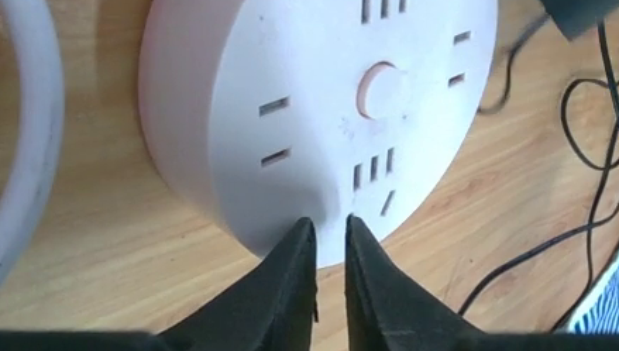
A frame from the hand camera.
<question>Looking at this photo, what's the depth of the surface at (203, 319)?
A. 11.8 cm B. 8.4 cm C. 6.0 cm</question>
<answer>B.</answer>
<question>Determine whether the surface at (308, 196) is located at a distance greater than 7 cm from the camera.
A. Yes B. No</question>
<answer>A.</answer>
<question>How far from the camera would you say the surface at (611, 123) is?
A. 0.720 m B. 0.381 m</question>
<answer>B.</answer>
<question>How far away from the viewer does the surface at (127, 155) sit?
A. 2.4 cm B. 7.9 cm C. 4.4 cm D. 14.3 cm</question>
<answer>D.</answer>
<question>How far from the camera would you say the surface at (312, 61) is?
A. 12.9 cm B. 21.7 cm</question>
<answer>A.</answer>
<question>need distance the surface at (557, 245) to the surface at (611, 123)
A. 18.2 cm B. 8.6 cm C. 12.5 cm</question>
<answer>B.</answer>
